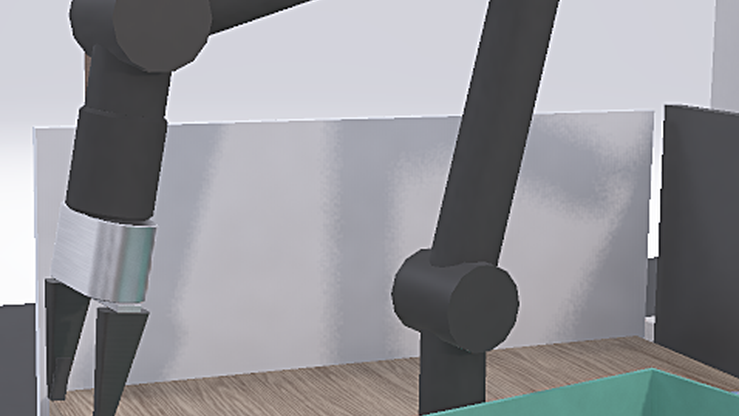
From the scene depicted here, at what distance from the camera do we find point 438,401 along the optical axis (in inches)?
47.29

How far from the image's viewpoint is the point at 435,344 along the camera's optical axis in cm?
119.6

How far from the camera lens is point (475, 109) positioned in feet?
3.90

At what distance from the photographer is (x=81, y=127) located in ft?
3.24

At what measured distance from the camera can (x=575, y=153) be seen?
1750mm

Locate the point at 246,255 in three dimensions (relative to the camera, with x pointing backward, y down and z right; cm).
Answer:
(-159.4, 5.5, -14.2)

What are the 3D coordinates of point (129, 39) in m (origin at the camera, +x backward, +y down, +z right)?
(-0.951, -0.117, -0.167)

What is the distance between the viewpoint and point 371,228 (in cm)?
165.3

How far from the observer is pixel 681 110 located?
178.4 centimetres

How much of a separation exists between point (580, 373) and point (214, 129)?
1.704 feet

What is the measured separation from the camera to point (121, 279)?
0.98 metres

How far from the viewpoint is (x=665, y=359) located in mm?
1719

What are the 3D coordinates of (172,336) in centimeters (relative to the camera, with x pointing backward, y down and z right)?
(-157.3, 14.6, -22.5)
